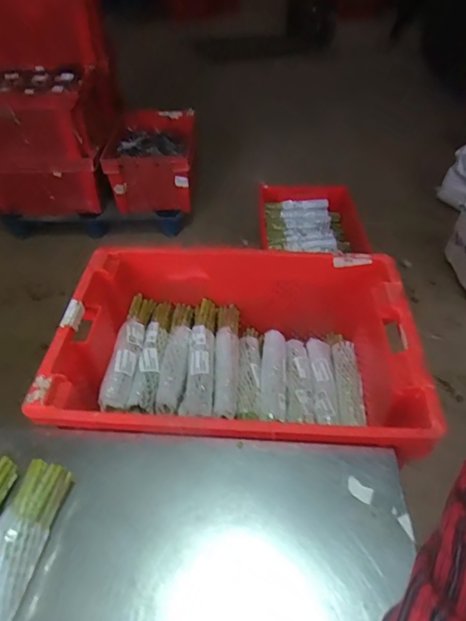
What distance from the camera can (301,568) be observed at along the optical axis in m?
0.536

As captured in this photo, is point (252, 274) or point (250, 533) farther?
point (252, 274)

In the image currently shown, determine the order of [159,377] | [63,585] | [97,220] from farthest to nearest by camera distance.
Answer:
[97,220] → [159,377] → [63,585]

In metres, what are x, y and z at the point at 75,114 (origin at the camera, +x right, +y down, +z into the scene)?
(-0.738, -0.922, 2.074)

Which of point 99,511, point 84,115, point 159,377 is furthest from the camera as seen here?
point 84,115

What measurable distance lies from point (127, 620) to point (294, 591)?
0.641ft

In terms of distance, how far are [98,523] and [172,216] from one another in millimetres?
2290

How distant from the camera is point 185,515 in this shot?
58.0 cm

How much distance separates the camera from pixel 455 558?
326mm

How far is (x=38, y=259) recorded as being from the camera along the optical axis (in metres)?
2.439

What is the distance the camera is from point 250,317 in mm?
1126

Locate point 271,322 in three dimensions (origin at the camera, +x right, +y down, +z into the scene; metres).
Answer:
(0.097, 0.030, 1.121)

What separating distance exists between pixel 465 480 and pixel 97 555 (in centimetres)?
43.9

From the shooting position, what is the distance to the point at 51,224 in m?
2.608

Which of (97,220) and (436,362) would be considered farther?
(97,220)

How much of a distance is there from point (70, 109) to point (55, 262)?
842 millimetres

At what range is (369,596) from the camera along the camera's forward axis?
0.506m

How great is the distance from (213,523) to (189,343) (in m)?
0.419

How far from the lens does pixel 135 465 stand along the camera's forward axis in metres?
0.629

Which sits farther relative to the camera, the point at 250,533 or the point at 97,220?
the point at 97,220

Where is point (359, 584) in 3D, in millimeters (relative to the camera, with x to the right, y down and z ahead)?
(148, 320, 515)

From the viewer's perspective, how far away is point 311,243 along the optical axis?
89.25 inches

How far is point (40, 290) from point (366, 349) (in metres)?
1.871
